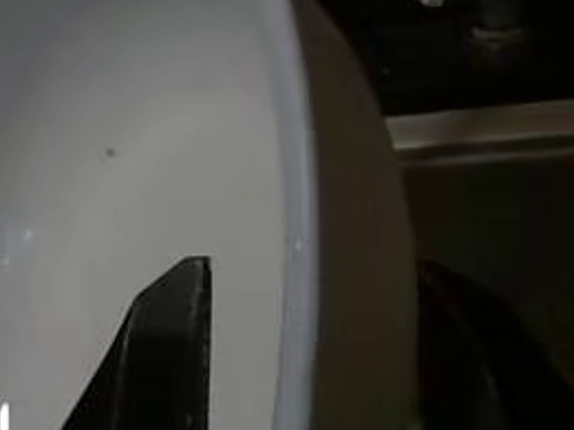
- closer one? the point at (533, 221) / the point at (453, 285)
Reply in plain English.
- Between the point at (533, 221) and the point at (453, 285), the one more in the foreground is the point at (453, 285).
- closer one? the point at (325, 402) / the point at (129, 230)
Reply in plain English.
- Between the point at (325, 402) and the point at (129, 230), the one more in the foreground is the point at (325, 402).
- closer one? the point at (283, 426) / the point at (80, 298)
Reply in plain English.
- Between the point at (283, 426) and the point at (80, 298), the one more in the foreground is the point at (283, 426).
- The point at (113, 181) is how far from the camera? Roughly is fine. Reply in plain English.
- From the viewpoint of this photo, the point at (113, 181) is 173 mm away.
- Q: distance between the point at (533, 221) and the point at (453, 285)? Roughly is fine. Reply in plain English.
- The segment joining the point at (533, 221) and the point at (453, 285) has a length of 372 mm.
